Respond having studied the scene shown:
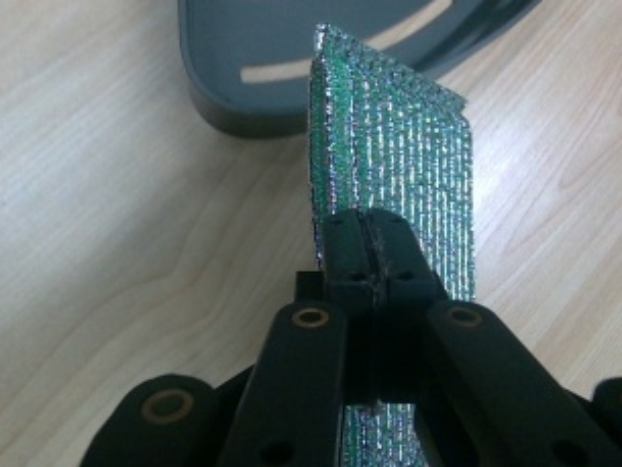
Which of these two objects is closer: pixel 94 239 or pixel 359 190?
pixel 359 190

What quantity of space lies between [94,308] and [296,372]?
0.162 meters

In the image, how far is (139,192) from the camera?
198 millimetres

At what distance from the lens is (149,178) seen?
7.82 inches

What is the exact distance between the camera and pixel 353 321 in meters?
0.081

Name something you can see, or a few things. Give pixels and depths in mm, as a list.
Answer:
- tray (284, 58): 208 mm

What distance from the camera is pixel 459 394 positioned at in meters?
0.060

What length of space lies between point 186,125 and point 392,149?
0.104 metres

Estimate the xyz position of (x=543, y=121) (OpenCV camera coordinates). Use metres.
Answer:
(0.125, -0.060, 0.234)

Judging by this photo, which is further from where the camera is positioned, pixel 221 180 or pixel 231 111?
pixel 221 180

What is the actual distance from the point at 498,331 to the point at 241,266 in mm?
149

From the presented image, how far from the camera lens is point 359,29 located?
0.215 m

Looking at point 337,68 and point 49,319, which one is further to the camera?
point 49,319

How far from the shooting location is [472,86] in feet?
0.744

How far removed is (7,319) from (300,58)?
0.173 metres

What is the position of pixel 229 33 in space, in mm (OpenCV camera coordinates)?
(-37, -92, 203)

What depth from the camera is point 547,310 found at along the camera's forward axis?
0.234 m

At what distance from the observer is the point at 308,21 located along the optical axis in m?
0.210
